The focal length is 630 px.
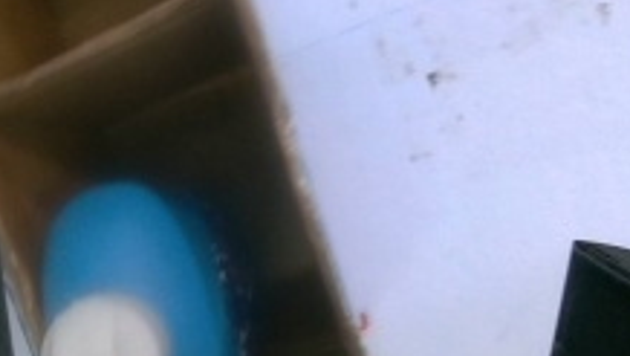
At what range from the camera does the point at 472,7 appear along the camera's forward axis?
353mm

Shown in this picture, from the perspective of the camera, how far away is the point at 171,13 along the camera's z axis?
184 millimetres

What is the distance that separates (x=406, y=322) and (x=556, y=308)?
79 millimetres

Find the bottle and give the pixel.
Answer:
(134, 314)

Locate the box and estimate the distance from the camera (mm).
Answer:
(299,331), 344 mm

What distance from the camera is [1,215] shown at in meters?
0.181

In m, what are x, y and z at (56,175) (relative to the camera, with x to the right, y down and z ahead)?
(-0.102, -0.002, 0.238)

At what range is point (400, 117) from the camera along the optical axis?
35.1 cm

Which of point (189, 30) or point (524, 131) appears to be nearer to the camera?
point (189, 30)

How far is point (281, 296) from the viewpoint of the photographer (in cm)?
34.4

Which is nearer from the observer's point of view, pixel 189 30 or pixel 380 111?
pixel 189 30

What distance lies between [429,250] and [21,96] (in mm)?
231

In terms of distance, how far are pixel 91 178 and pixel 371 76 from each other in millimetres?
159

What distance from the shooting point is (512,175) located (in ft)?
1.158

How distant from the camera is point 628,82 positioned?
35.6 cm

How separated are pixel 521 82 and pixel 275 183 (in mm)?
138

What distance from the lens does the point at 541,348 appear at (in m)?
0.352

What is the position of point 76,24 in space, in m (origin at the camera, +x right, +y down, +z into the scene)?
(-0.132, -0.085, 0.340)
